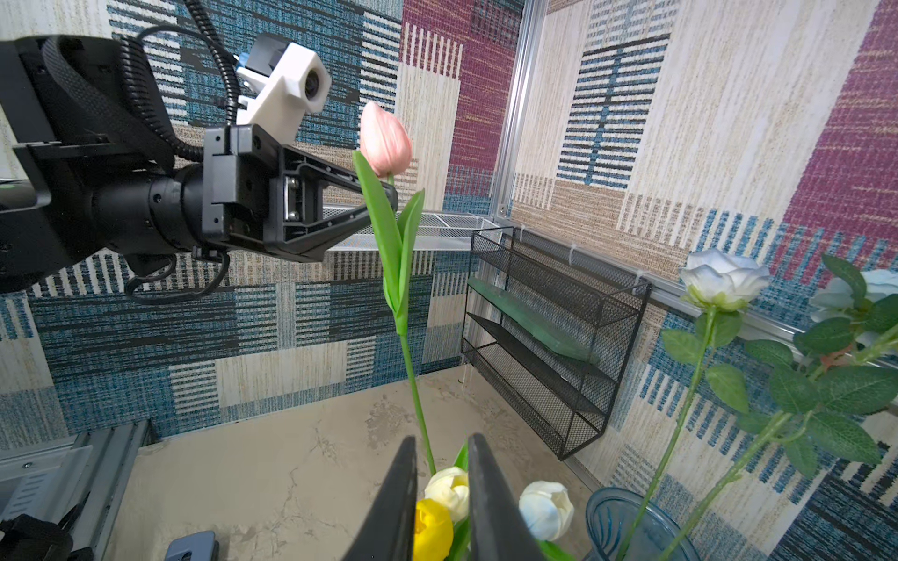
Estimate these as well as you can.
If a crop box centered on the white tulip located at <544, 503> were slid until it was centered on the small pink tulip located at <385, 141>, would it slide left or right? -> left
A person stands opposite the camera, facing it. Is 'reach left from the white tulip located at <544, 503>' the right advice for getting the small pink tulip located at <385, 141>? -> no
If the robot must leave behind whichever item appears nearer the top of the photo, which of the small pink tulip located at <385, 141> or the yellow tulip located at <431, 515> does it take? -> the yellow tulip
